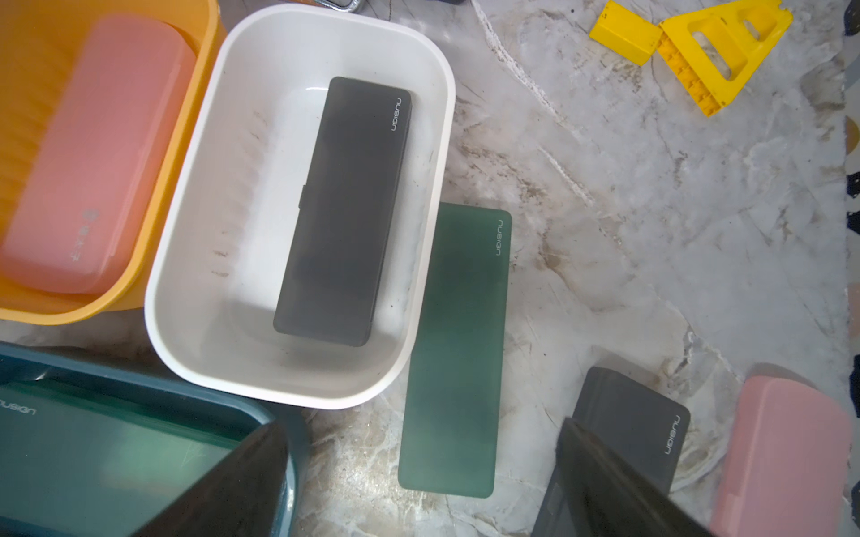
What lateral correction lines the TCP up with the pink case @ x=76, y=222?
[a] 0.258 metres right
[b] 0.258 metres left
b
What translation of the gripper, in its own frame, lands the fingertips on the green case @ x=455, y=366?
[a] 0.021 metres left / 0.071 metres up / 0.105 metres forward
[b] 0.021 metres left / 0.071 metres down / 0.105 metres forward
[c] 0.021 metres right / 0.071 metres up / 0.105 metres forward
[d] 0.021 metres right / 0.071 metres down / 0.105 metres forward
d
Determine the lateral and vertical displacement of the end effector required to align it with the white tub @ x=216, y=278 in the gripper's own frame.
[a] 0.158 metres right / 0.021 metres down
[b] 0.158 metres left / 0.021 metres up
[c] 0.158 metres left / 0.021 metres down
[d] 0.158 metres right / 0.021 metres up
c
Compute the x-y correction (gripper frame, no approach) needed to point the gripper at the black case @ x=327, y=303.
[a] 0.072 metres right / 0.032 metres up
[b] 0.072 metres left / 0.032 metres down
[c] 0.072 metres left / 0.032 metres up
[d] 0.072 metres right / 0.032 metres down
b
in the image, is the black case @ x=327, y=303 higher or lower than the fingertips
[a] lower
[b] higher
b
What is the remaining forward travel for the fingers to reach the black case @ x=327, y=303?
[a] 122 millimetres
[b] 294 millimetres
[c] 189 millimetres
a
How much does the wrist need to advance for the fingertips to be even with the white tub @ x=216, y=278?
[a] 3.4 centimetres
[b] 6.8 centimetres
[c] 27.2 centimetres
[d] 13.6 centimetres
d
